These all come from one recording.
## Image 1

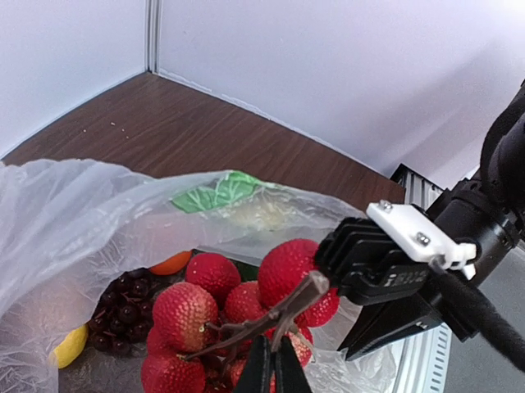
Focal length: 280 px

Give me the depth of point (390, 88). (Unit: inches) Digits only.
18.7
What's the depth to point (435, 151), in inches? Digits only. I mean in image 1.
20.1
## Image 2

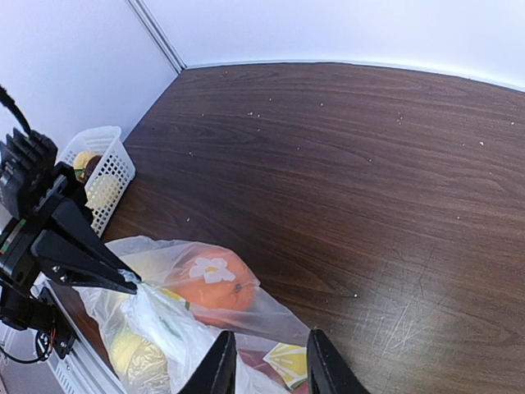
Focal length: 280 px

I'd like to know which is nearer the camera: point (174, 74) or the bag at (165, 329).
bag at (165, 329)
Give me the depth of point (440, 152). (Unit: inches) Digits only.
13.6
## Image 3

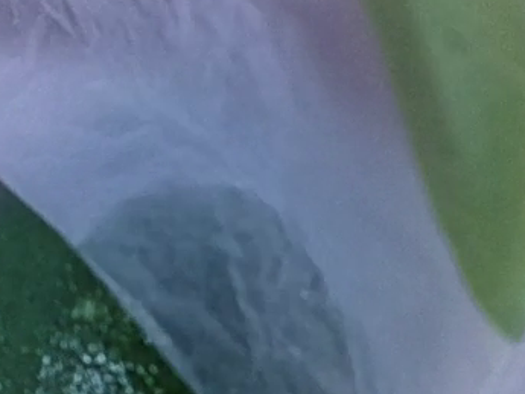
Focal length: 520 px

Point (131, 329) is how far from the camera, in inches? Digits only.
2.6
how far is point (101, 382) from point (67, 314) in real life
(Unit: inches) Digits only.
0.4
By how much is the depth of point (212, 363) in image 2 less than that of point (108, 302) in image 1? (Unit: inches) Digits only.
6.3
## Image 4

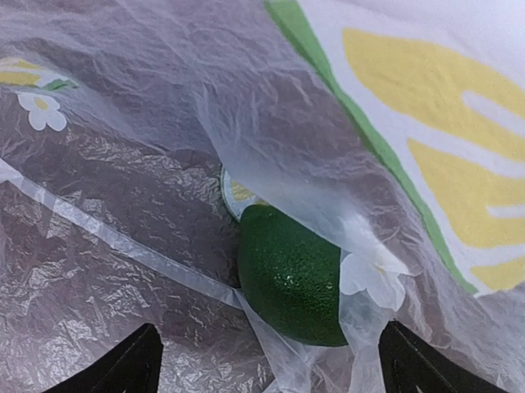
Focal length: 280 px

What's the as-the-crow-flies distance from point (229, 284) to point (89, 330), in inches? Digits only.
3.7
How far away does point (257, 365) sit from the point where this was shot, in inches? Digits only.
5.8
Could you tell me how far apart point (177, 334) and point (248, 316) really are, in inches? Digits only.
1.7
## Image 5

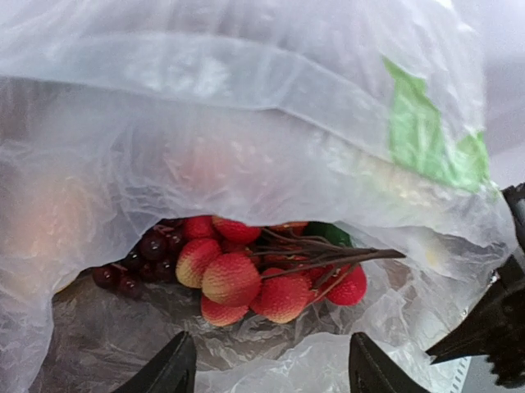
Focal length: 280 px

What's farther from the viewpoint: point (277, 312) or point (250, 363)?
point (250, 363)
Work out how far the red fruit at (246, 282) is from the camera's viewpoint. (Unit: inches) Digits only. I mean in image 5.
6.8
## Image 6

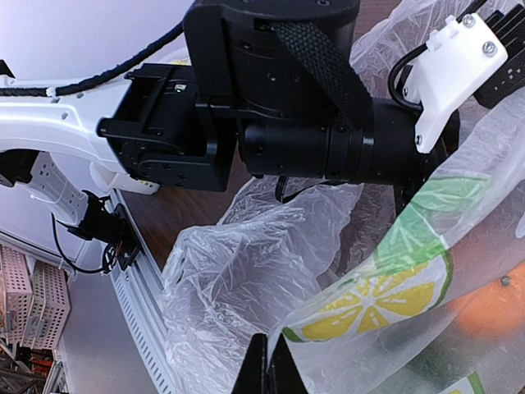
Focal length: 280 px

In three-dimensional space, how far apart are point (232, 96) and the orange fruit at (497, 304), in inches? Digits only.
10.2
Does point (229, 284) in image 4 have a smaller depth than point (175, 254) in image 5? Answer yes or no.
yes
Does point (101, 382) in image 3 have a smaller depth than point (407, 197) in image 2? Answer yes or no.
yes
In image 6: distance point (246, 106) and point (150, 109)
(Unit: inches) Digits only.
2.5
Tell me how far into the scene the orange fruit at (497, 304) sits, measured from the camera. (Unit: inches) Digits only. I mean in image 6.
6.7
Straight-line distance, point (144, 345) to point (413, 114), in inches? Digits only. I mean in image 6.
18.1
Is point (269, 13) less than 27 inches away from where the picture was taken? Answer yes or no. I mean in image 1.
yes
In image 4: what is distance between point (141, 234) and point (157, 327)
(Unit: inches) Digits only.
2.2
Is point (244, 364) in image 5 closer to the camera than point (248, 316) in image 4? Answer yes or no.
no
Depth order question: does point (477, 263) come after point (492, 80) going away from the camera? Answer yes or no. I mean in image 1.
no
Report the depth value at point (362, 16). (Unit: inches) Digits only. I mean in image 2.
17.0
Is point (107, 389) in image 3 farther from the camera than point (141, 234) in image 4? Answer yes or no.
no
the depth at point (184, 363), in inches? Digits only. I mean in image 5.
3.2
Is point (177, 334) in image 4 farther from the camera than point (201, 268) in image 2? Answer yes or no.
no
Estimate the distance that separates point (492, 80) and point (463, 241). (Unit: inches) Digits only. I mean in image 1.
17.9
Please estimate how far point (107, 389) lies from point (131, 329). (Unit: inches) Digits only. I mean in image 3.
0.4
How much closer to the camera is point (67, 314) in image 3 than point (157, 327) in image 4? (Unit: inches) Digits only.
2.9
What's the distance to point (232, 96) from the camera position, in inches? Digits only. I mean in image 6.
4.9
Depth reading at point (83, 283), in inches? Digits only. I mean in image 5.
7.4
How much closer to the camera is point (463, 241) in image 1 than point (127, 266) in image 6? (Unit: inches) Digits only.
13.8
